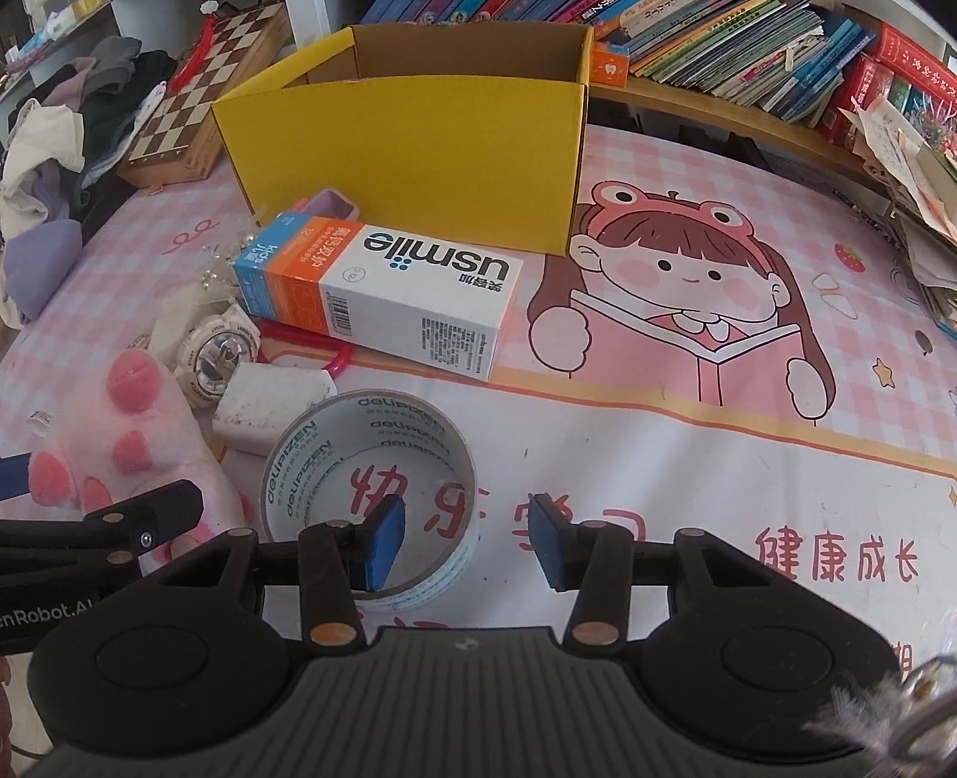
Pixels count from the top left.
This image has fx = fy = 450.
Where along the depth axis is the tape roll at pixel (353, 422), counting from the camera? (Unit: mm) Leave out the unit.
188

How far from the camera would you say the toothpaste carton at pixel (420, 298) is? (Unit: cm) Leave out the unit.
19.8

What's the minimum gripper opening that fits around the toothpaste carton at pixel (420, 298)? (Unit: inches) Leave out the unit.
2.5

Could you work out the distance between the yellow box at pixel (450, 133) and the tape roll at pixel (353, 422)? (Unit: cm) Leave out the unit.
16.2

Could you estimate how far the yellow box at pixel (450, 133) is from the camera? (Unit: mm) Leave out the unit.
214

